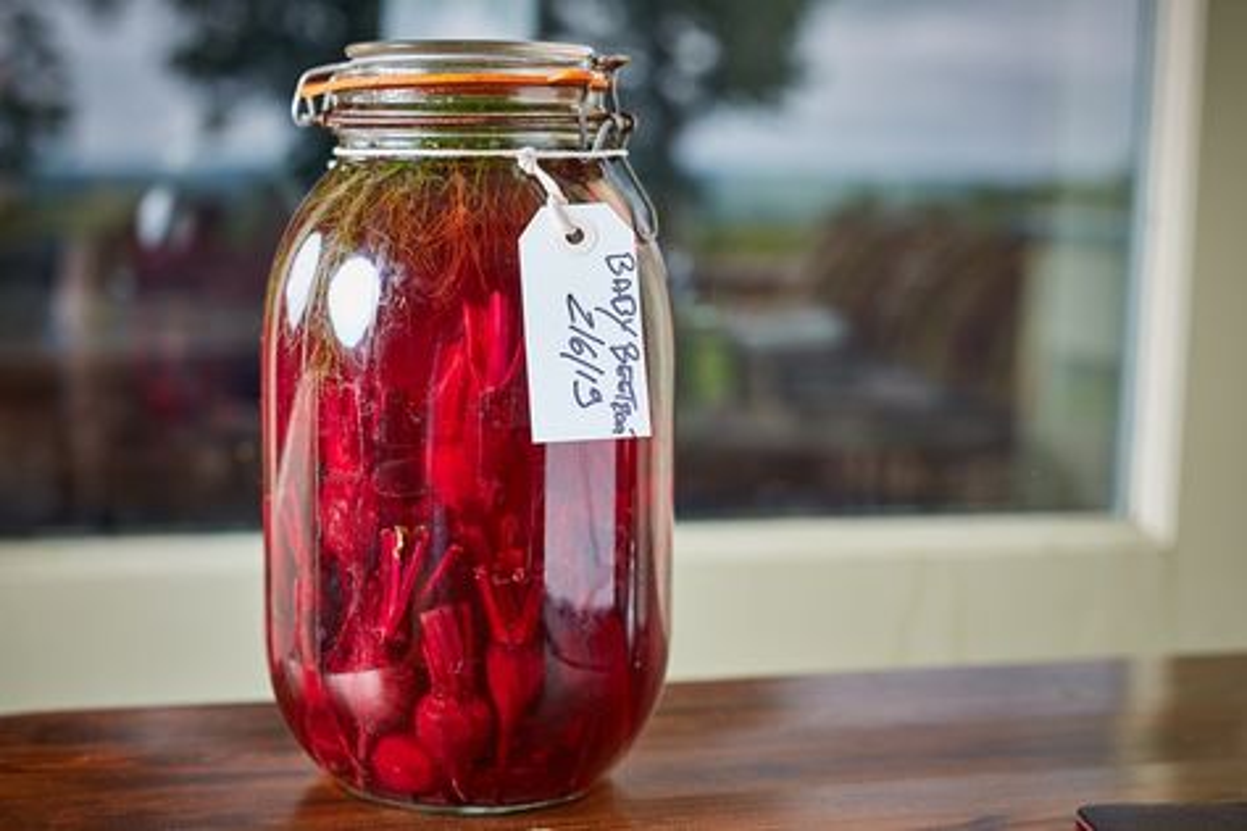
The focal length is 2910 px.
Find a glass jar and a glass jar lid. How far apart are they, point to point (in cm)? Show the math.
Glass jar: pixel (438, 448), depth ≈ 96.5 cm
Glass jar lid: pixel (453, 72), depth ≈ 97.8 cm
Gap across the image ≈ 12.6 cm
Depth gap = 97.8 - 96.5 = 1.3 cm
Straight-line distance = √(gap across the image² + depth gap²) = √(12.6² + 1.3²) = 12.7 cm
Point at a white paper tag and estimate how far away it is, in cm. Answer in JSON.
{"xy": [582, 327], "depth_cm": 97.9}
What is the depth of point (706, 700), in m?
1.153
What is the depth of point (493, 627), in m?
0.968
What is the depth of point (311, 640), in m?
0.998
